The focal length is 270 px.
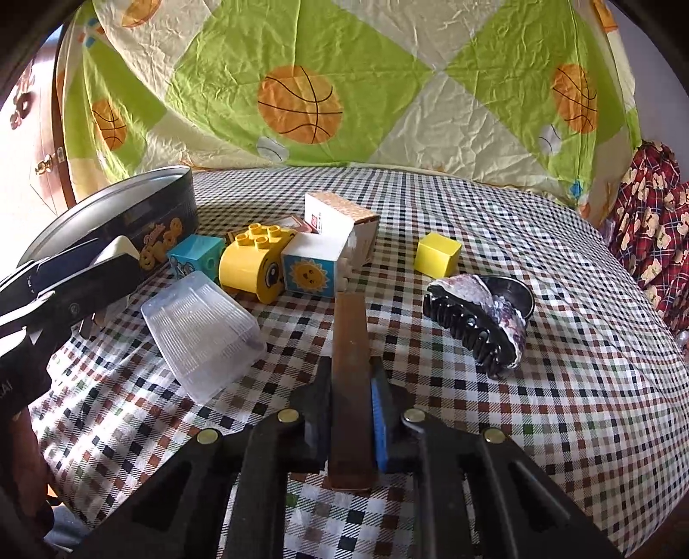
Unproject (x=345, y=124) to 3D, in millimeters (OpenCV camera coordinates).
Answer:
(-4, -304, 396)

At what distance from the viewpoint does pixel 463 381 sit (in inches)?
5.11

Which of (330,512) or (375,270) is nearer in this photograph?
(330,512)

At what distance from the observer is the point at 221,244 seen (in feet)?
0.597

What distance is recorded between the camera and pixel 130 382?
0.114 meters

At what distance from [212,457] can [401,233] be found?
0.248 meters

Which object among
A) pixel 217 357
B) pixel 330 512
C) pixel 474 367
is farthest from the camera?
pixel 474 367

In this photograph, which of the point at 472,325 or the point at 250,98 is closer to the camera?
the point at 472,325

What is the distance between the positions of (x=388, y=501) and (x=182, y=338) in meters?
0.126

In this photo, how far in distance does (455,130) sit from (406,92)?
11.2 cm

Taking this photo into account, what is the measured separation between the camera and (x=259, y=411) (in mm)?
114

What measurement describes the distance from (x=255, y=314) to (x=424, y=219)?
0.214 m

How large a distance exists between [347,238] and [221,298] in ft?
0.317

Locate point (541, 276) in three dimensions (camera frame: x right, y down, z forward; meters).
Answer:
(0.192, -0.020, 0.211)

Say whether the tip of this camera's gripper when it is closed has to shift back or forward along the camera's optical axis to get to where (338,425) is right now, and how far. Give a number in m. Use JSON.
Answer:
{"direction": "back", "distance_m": 0.042}

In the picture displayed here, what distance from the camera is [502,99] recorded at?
1.035 feet

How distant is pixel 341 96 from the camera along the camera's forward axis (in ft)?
1.183

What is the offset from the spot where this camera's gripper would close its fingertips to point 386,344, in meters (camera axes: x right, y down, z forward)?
(0.021, -0.009, 0.021)

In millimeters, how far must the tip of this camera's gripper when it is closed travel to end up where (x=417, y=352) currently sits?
42

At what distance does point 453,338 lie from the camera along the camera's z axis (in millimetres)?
154

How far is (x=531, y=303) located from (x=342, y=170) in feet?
1.390

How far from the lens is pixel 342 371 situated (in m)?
0.105

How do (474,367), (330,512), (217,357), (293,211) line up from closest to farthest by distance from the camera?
(330,512) < (217,357) < (474,367) < (293,211)

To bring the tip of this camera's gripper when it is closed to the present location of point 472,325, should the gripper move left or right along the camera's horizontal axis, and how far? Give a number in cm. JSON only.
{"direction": "right", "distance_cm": 6.7}

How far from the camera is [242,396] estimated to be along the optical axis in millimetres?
119

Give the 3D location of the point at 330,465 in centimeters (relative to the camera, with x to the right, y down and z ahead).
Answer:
(-0.6, 5.8, 7.7)

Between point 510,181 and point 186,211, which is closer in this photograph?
point 186,211
